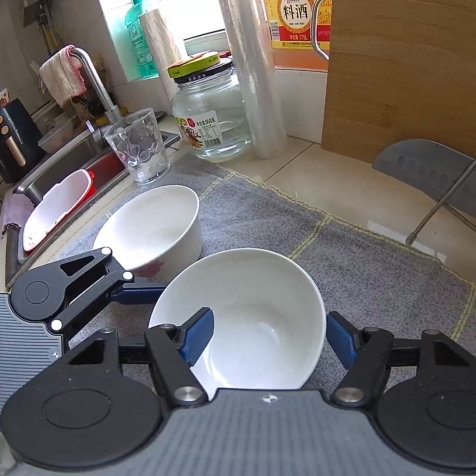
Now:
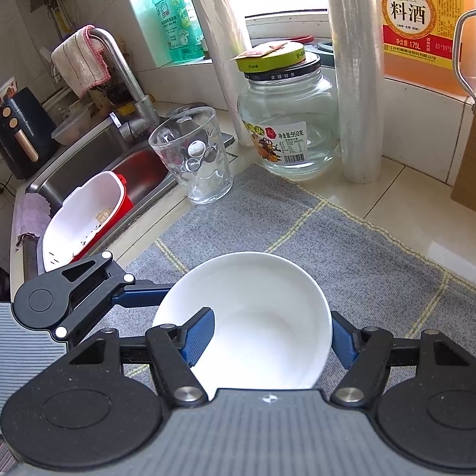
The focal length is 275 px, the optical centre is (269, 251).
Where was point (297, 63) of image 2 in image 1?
[210, 66]
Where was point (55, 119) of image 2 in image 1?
[42, 130]
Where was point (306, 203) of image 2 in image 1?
[218, 175]
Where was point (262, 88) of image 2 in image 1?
[184, 88]
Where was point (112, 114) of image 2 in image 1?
[87, 122]
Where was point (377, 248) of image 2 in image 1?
[263, 199]
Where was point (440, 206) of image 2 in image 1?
[337, 169]
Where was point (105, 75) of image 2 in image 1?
[82, 88]
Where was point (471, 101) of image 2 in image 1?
hidden
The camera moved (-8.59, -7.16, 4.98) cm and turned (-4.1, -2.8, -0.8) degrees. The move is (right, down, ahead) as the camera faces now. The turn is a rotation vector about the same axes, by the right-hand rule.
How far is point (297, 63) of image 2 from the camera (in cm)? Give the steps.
Match in image 1: (210, 66)
Lens distortion: too large to triangulate
Depth ~ 22.2 cm
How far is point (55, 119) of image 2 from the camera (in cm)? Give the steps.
Match in image 1: (42, 130)
Lens distortion: too large to triangulate
Depth ~ 73.0 cm
